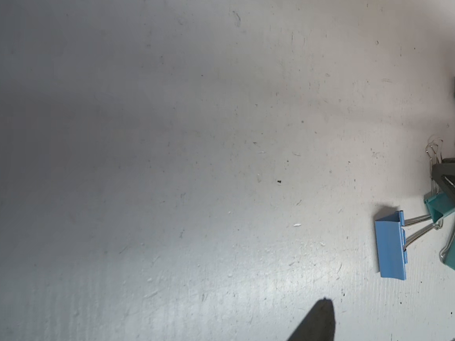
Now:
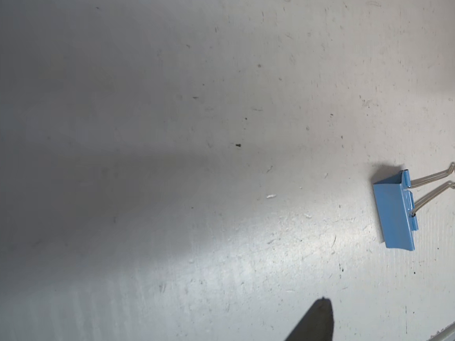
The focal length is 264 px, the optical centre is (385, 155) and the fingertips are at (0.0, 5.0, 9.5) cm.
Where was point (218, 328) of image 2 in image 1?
[240, 338]
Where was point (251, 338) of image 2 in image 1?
out of view
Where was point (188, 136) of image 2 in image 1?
[245, 172]
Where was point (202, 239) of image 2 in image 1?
[241, 257]
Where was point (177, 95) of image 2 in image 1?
[243, 140]
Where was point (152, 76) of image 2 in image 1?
[228, 125]
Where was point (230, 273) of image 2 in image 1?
[257, 289]
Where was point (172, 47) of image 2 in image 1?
[246, 105]
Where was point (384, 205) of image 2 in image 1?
[381, 239]
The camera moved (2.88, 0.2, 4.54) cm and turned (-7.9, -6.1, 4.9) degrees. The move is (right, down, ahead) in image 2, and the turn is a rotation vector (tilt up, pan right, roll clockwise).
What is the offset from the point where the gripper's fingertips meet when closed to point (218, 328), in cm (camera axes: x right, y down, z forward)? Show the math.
Same point in image 1: (240, 338)
Lens distortion: small
Without the rotation = (240, 338) rotated by (7.9, 6.1, -4.9) degrees = (297, 291)
Shift in x = 297 − 218 = 79 px
Pixels from centre = 297 − 385 = -88 px
Depth = (focal length × move right − pixels from centre × move ahead) ÷ shift = (264 × 2.88 − (-88) × 4.54) ÷ 79 = (760.32 − (-399.52)) ÷ 79 = 1159.84 ÷ 79 = 14.7 cm
Right of the camera ≈ -9.4 cm
Down from the camera ≈ 9.0 cm
From the fingertips = (right, down, depth) − fingertips = (-9.4, 9.0, 14.7) − (0.0, 5.0, 9.5) = (-9.4, 4.0, 5.2) cm
Between the fingers? no
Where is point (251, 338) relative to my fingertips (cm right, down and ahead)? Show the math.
Same point in image 1: out of view, so can't triangulate
Estimated depth ≈ 15.9 cm
Right of the camera ≈ -8.2 cm
Down from the camera ≈ 10.3 cm
From the fingertips = (right, down, depth) − fingertips = (-8.2, 10.3, 15.9) − (0.0, 5.0, 9.5) = (-8.2, 5.3, 6.4) cm
Between the fingers? no
